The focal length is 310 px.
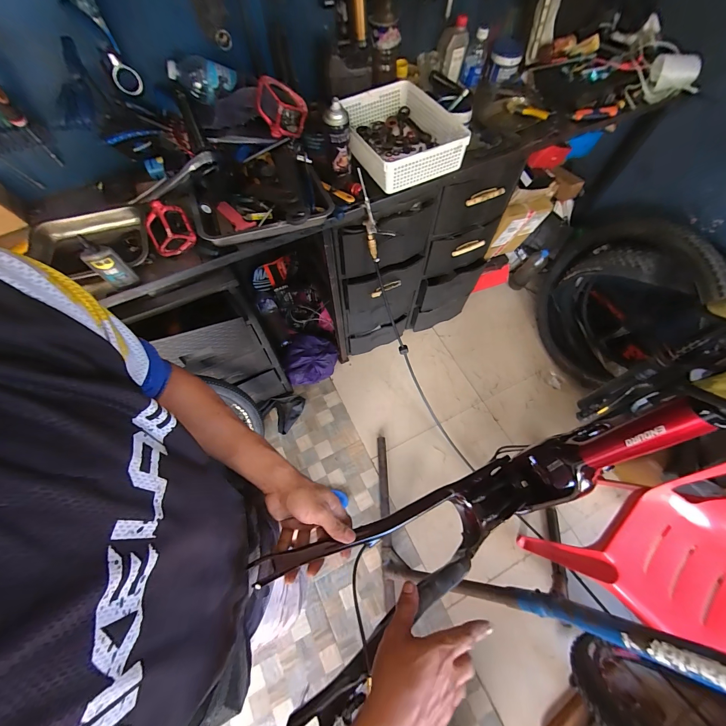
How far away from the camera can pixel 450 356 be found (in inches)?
63.10

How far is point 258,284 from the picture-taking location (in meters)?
1.42

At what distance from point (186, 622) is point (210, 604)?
1.87 inches

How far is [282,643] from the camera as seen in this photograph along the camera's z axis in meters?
1.12

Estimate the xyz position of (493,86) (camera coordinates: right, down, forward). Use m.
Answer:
(0.436, -0.927, 1.043)

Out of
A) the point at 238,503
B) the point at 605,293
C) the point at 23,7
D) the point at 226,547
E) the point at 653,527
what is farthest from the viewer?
the point at 605,293

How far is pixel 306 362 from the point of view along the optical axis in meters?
1.43

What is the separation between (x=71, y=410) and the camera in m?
0.20

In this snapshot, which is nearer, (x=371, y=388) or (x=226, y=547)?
(x=226, y=547)

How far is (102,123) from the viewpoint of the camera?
2.411ft

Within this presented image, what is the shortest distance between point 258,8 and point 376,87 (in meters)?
0.32

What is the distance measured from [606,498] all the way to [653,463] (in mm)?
237

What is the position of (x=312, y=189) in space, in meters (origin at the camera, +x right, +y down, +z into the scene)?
(-0.120, -0.413, 0.739)

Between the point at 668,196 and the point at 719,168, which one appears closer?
the point at 719,168

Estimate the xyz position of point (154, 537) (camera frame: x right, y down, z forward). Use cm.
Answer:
(-16.0, 13.4, 24.0)

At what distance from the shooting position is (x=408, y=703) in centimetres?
28.9

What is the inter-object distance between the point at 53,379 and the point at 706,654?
734mm

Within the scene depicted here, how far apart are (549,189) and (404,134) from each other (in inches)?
33.99

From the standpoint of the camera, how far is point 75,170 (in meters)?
0.78

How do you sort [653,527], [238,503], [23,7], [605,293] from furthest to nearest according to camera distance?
[605,293] → [653,527] → [23,7] → [238,503]

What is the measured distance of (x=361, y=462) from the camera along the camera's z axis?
136.9 cm

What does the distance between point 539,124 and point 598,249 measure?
70.4cm
